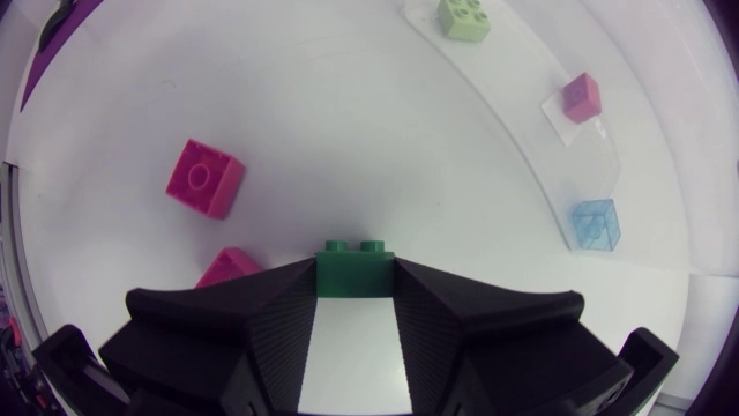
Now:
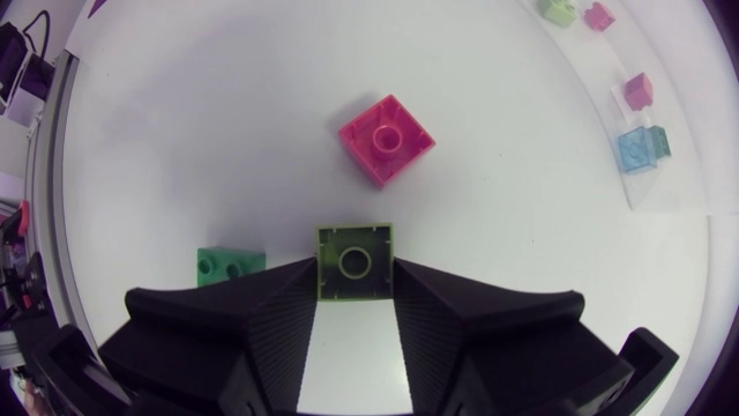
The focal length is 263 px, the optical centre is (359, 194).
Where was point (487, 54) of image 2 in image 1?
[355, 130]
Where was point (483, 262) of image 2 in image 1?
[367, 369]
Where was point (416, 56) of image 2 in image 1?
[266, 163]
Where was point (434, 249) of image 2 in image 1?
[313, 365]
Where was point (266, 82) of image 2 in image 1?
[143, 222]
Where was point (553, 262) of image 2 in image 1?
hidden
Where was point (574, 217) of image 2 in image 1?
hidden
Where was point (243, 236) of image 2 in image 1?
hidden
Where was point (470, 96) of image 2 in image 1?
[330, 200]
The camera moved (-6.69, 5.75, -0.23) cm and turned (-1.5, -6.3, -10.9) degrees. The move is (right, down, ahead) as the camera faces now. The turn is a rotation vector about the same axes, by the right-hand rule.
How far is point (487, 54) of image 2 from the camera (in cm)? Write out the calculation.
Same point in image 1: (355, 130)
Lens distortion: too large to triangulate
Estimated depth: about 14.6 cm
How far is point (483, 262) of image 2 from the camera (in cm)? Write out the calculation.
Same point in image 1: (367, 369)
Lens distortion: too large to triangulate
Estimated depth: about 12.7 cm
